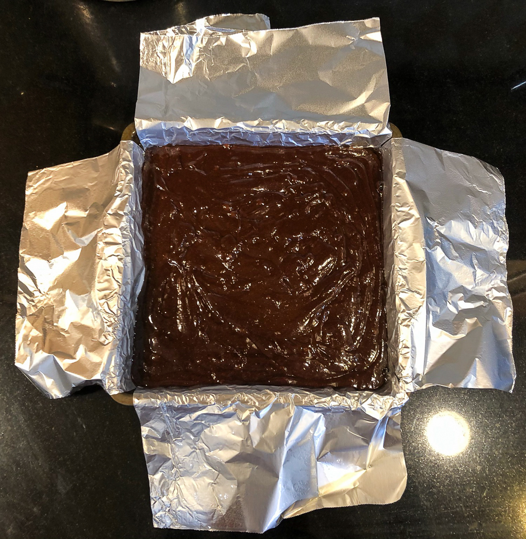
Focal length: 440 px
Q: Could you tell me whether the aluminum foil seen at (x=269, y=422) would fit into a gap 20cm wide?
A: No
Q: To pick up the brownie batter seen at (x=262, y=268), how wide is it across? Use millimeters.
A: About 206mm
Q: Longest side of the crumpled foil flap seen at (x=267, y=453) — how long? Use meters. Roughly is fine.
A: About 0.21m
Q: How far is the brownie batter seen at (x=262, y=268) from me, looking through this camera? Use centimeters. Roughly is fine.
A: About 39cm
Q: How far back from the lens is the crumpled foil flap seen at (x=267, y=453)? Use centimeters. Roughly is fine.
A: About 35cm
